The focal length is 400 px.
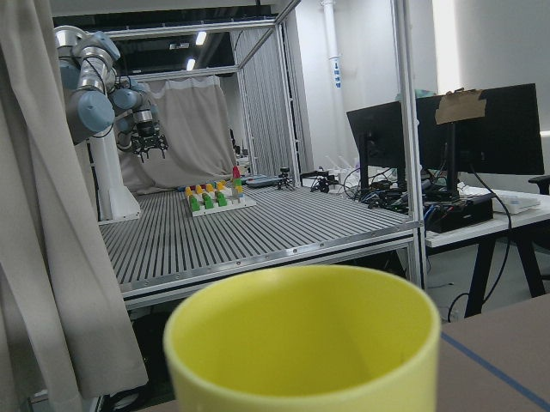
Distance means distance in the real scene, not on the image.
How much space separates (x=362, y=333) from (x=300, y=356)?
0.023 meters

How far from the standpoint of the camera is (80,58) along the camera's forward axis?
1.401 meters

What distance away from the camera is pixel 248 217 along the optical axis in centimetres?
160.6

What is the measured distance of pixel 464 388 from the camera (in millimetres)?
407

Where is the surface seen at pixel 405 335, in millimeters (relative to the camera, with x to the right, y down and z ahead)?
(36, 36, 112)

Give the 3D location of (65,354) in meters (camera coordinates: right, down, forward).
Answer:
(-0.461, 0.323, 0.877)

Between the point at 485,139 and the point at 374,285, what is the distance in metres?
1.586

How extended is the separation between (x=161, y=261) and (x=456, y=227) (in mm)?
930

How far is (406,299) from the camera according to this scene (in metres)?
0.112

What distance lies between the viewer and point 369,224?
48.56 inches

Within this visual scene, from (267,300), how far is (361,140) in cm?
203.4

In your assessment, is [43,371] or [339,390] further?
[43,371]

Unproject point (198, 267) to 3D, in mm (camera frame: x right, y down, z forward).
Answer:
(-205, 156, 1058)

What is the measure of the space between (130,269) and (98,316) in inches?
8.89

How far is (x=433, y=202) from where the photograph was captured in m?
1.320

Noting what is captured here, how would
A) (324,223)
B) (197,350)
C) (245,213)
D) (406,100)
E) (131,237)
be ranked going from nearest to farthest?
(197,350)
(406,100)
(324,223)
(131,237)
(245,213)

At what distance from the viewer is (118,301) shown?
924 mm

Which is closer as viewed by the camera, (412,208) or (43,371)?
(43,371)

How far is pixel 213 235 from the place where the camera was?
1380 mm

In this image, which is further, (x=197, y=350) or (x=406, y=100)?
(x=406, y=100)

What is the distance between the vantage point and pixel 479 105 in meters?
1.449

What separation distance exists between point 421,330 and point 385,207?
4.562 feet

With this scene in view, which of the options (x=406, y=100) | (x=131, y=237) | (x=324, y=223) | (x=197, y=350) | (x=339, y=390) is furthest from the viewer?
(x=131, y=237)
